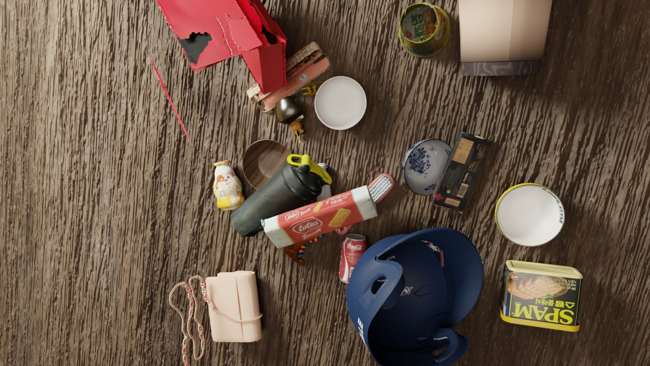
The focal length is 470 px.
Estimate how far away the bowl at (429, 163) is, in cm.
91.3
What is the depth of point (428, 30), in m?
0.81
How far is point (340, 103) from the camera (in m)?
0.91
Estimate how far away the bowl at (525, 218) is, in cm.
87.5
